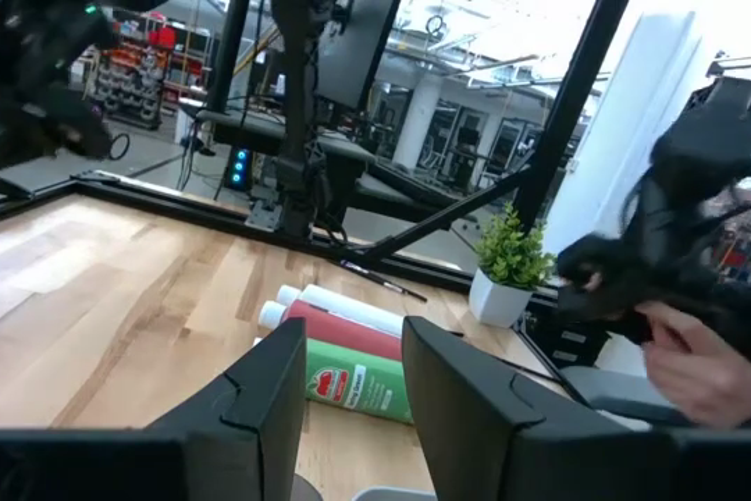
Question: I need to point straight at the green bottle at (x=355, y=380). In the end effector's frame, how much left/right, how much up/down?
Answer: right by 2.1 cm, down by 16.8 cm

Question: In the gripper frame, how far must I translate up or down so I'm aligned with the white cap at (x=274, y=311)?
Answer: down by 15.8 cm

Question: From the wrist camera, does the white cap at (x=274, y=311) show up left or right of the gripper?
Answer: left

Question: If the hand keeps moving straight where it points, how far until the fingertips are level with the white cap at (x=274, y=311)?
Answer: 32.2 cm

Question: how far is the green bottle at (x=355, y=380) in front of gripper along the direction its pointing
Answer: 21.7 cm

